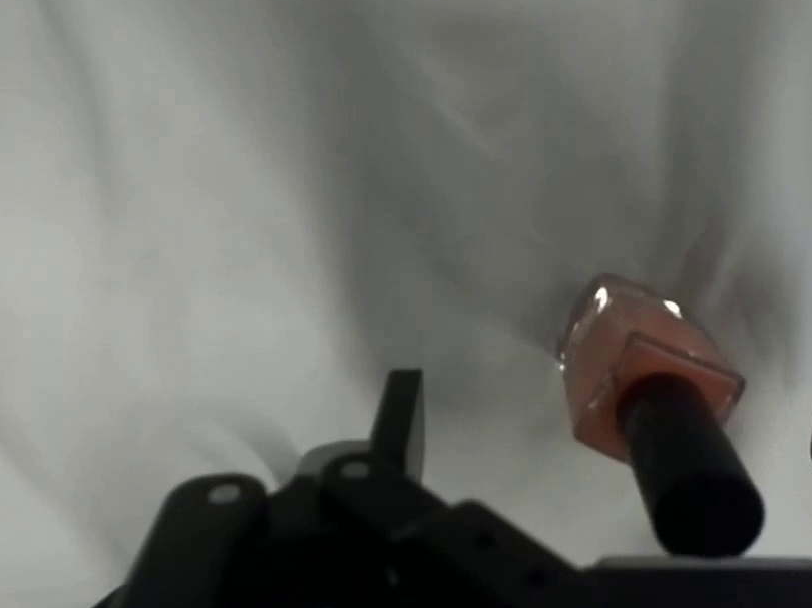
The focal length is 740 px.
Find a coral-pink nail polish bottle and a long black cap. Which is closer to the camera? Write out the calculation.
Coral-pink nail polish bottle: pixel (595, 384), depth ≈ 15.2 cm
Long black cap: pixel (692, 475), depth ≈ 11.3 cm
Compare the depths: 11.3 < 15.2
Closer to the camera: long black cap
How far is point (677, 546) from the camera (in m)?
0.116
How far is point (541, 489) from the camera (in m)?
0.203
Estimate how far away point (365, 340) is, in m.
0.190
